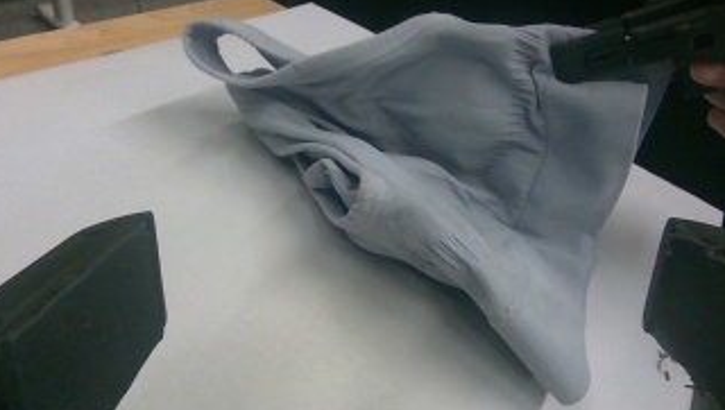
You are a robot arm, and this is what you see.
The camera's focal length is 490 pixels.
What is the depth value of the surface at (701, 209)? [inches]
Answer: Approximately 17.8 in.
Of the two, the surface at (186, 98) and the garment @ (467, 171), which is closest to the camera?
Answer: The garment @ (467, 171).
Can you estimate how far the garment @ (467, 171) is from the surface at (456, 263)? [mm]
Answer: About 90 mm apart.
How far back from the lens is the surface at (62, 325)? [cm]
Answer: Maybe 6.1 cm.
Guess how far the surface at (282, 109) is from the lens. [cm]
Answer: Maybe 34.2 cm.
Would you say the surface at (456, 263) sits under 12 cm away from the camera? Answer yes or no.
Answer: No
